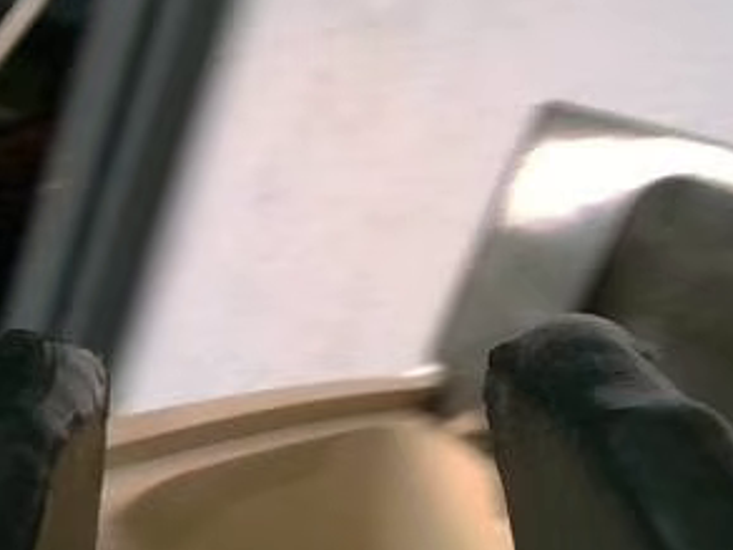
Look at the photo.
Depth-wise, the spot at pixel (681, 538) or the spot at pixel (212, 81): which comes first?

spot at pixel (681, 538)

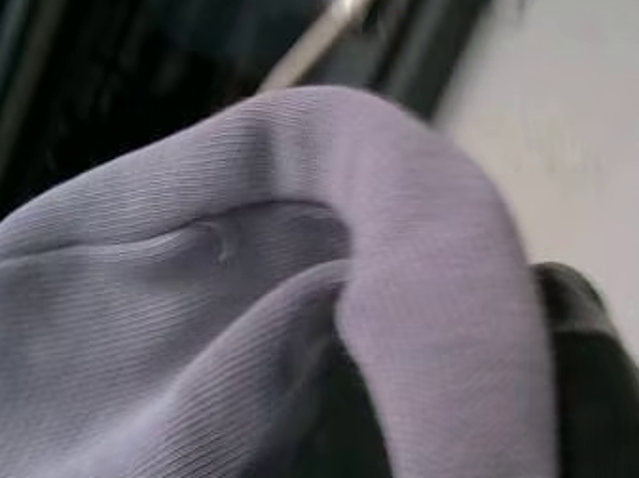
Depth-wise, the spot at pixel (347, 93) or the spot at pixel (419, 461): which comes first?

spot at pixel (419, 461)

